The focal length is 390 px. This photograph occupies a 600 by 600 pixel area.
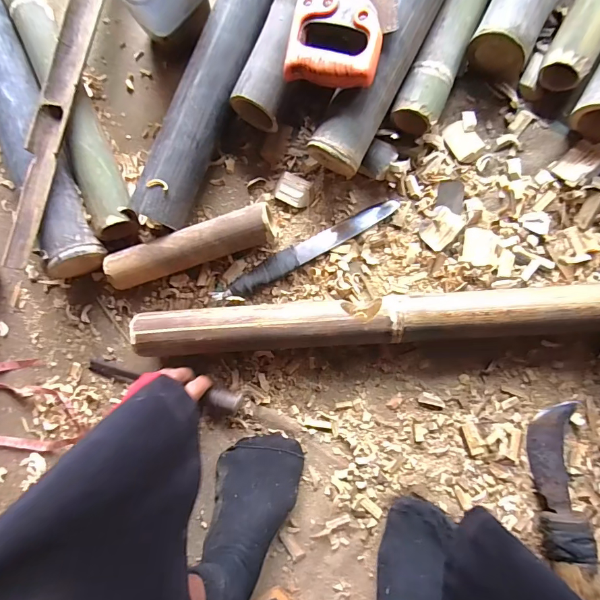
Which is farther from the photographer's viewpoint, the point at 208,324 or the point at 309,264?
the point at 309,264

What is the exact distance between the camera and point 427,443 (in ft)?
1.679

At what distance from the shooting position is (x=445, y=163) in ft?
1.730

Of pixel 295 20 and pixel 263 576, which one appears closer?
pixel 295 20

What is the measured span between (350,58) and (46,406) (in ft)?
2.054

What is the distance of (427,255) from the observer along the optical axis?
1.719 feet

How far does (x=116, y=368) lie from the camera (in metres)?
0.574

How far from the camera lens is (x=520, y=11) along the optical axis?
1.531 ft

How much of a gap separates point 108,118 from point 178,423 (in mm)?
518

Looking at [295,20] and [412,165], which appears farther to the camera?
[412,165]

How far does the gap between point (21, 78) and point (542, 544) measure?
0.914 m

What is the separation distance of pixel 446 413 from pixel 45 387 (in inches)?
22.46

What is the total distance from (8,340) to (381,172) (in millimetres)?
600

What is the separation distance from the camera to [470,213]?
52.3cm

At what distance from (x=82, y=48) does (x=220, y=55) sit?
0.664ft

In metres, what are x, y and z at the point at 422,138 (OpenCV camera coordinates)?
(0.166, -0.218, 0.527)

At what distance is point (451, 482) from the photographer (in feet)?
1.648

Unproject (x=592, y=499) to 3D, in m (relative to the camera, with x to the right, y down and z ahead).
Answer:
(0.360, 0.246, 0.479)

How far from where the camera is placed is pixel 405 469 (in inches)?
20.06

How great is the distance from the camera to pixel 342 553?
0.510m

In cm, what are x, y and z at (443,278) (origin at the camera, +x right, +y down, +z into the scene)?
(19.2, -2.9, 52.3)
